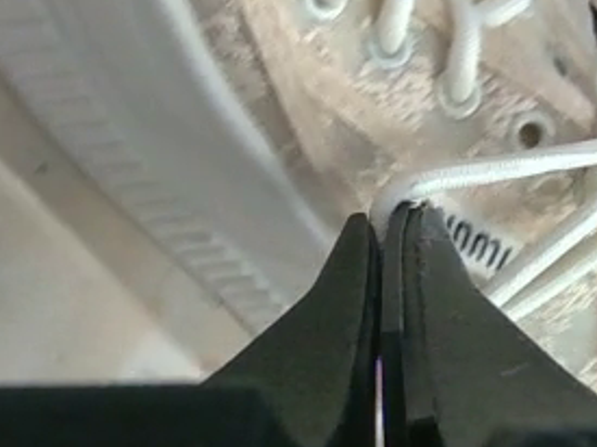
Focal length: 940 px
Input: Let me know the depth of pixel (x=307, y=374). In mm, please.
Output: 85 millimeters
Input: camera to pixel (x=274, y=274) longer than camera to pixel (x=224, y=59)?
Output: yes
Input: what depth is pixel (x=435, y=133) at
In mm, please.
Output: 161 millimeters
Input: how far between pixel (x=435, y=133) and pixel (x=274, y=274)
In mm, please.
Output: 40 millimeters
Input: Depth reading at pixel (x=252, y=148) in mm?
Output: 151 millimeters
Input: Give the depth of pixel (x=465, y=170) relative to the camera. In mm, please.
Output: 155 millimeters
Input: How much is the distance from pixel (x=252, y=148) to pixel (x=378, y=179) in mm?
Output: 22 millimeters
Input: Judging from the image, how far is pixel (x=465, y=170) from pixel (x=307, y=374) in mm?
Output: 78 millimeters
